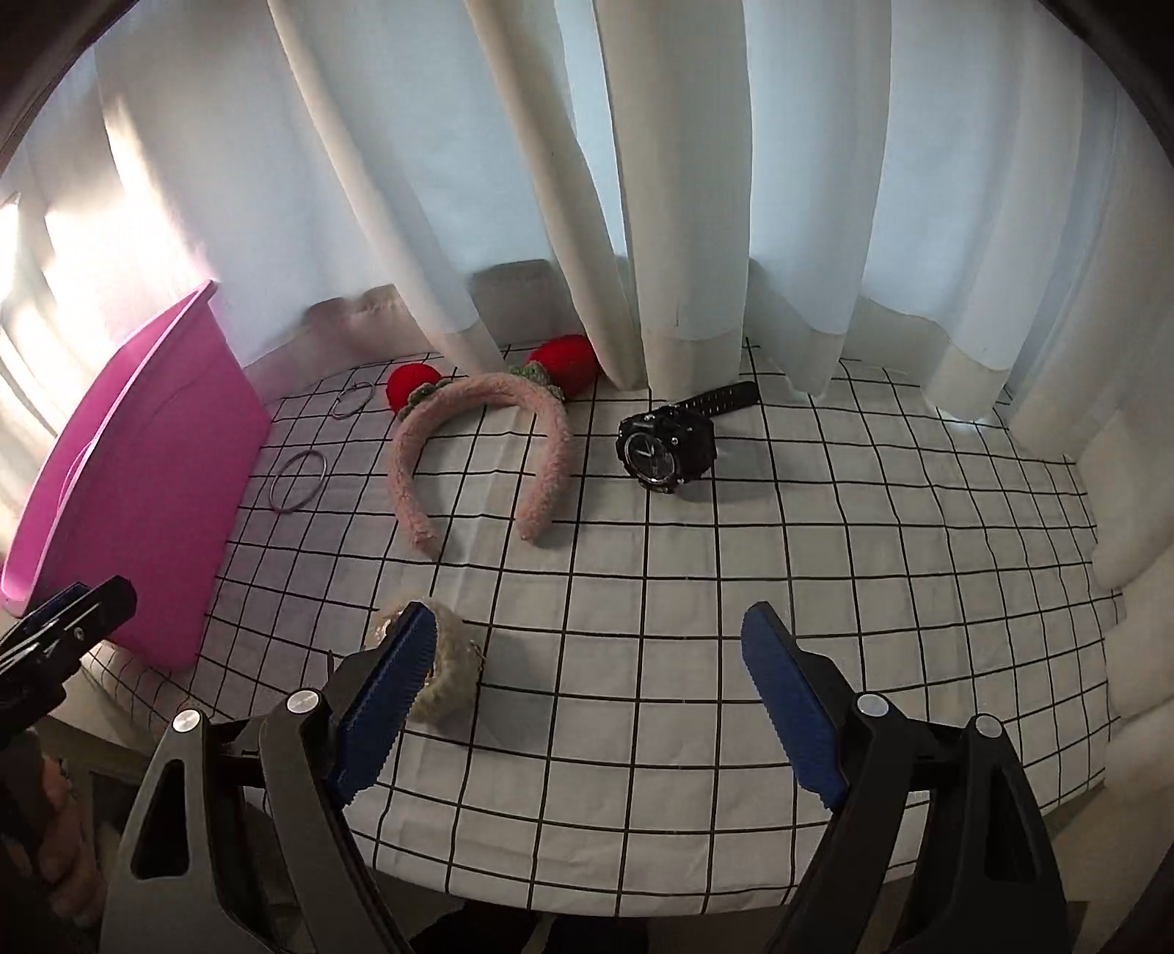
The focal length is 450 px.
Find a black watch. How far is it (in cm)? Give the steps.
Position in the image: (666, 448)
Edges: (681, 401), (704, 472)
Apparent size = √((704 - 681)² + (472 - 401)²) = 75 px
True size ≈ 4.9 cm
Depth = focal length · true size / apparent size = 450 · 4.9 / 75 = 29.4 cm
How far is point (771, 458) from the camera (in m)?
0.320
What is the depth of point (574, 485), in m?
0.326
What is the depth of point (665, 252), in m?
0.247
